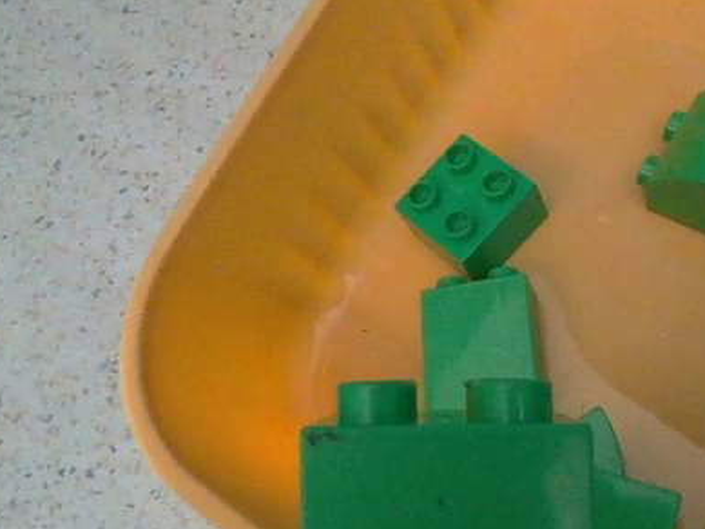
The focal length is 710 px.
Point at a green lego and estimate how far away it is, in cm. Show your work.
Location: (472, 205)
Opposite edges: (432, 166), (518, 247)
Size in the image = sqrt((518 - 432)**2 + (247 - 166)**2) = 118 px
Actual size ~ 3.6 cm
Depth = focal length * actual size / size in the image = 710 * 3.6 / 118 = 21.7 cm
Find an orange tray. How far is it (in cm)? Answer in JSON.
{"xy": [540, 20], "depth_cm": 24.3}
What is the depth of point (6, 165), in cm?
31.1
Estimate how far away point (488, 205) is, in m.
0.206
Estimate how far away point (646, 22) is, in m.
0.231
